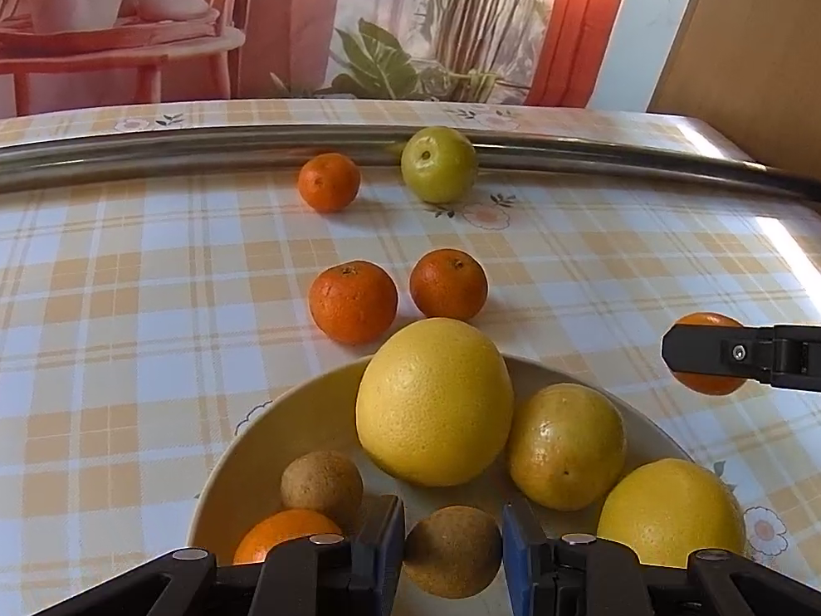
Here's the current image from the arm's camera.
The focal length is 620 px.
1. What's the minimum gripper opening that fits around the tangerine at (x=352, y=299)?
0.04 m
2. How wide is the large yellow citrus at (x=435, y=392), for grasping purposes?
0.05 m
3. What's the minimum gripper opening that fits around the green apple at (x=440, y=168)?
0.05 m
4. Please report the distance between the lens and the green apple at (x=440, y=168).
0.36 m
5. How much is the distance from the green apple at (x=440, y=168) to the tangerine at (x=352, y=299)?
0.13 m
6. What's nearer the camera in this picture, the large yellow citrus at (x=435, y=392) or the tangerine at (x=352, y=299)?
The large yellow citrus
